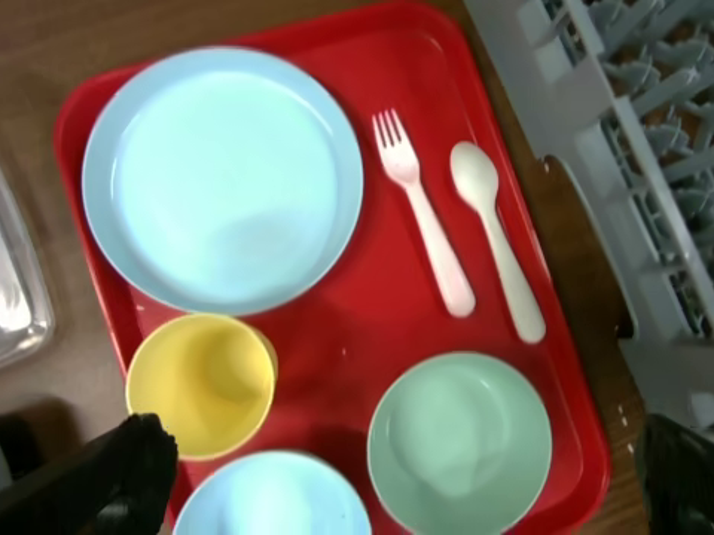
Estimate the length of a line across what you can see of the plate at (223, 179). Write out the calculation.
Actual size ≈ 18.4 cm
Edges: (82, 182), (362, 182)
Apparent size = 362 − 82 = 280 px
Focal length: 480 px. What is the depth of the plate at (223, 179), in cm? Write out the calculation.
Depth = focal length × actual size ÷ apparent size = 480 × 18.4 ÷ 280 = 31.5 cm
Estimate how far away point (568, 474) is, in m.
0.36
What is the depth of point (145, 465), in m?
0.09
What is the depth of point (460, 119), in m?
0.37
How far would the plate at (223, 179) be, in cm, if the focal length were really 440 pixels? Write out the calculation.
Depth = focal length × actual size ÷ apparent size = 440 × 18.4 ÷ 280 = 28.9 cm
